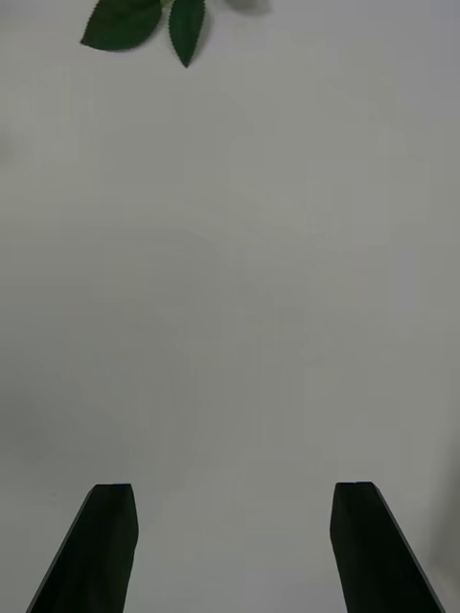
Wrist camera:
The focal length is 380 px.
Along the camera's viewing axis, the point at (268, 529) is 29.5 centimeters out.
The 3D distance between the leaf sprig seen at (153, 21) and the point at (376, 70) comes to 18.6 centimeters.
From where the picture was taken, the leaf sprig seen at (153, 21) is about 31.1 centimeters away.
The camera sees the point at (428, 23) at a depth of 28.1 centimeters.
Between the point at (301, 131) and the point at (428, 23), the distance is 12.1 centimeters.
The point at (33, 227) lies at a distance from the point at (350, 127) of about 27.8 centimeters.
